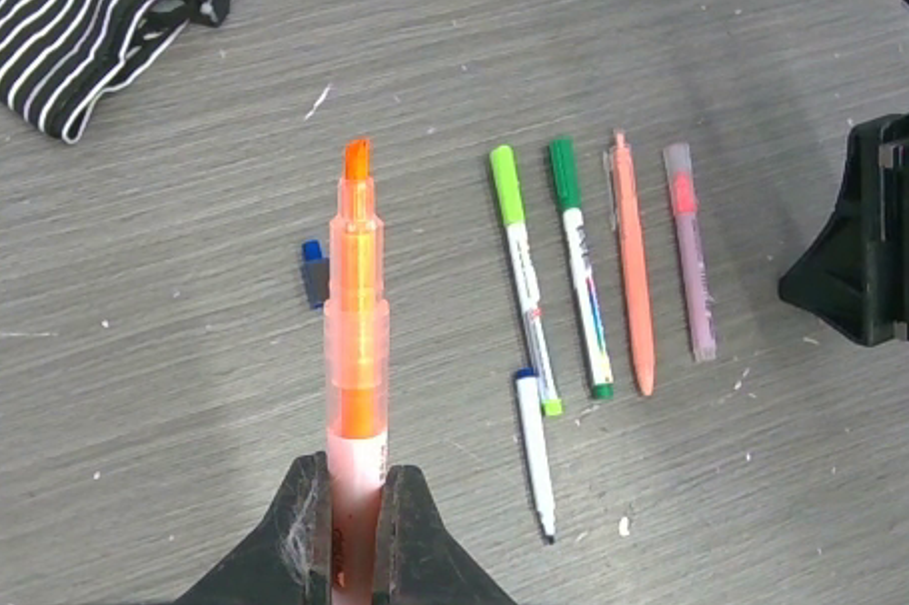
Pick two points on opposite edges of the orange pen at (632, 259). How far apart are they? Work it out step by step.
True size ≈ 14.3 cm
Endpoints: (615, 133), (650, 394)
Apparent size = √((650 − 615)² + (394 − 133)²) = 263 px
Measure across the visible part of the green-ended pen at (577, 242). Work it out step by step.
True size ≈ 13.9 cm
Endpoints: (559, 138), (604, 398)
Apparent size = √((604 − 559)² + (398 − 138)²) = 264 px
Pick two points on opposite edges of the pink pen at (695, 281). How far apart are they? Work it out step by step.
True size ≈ 11.9 cm
Endpoints: (675, 144), (707, 359)
Apparent size = √((707 − 675)² + (359 − 144)²) = 217 px
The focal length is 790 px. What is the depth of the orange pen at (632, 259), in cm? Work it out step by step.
Depth = focal length × true size ÷ apparent size = 790 × 14.3 ÷ 263 = 43.0 cm
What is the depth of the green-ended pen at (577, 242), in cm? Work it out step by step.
Depth = focal length × true size ÷ apparent size = 790 × 13.9 ÷ 264 = 41.6 cm
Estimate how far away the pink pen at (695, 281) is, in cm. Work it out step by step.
Depth = focal length × true size ÷ apparent size = 790 × 11.9 ÷ 217 = 43.3 cm
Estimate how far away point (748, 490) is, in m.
0.405
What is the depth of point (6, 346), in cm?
37.0
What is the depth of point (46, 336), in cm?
37.3
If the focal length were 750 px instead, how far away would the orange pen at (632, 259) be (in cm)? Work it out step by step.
Depth = focal length × true size ÷ apparent size = 750 × 14.3 ÷ 263 = 40.8 cm
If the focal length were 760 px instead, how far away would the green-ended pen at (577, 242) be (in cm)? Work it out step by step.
Depth = focal length × true size ÷ apparent size = 760 × 13.9 ÷ 264 = 40.0 cm
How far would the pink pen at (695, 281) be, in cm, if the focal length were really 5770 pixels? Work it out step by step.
Depth = focal length × true size ÷ apparent size = 5770 × 11.9 ÷ 217 = 316.4 cm
